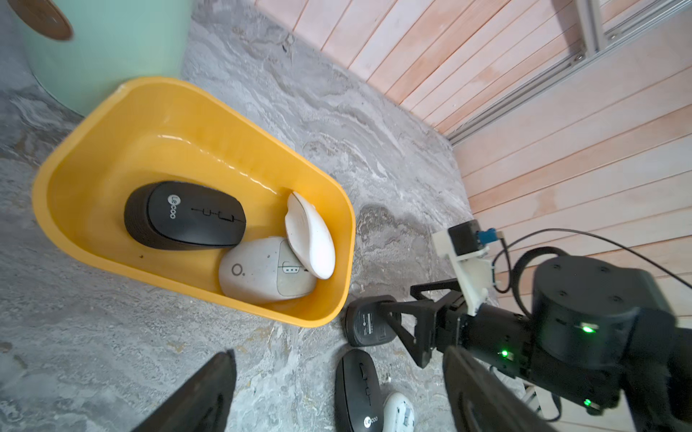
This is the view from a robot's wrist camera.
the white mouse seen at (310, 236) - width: 5 cm.
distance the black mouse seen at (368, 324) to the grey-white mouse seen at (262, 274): 15 cm.
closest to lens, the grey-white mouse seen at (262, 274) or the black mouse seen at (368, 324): The grey-white mouse.
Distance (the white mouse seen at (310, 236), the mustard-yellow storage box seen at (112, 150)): 18 cm.
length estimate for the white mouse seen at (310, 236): 10 cm.
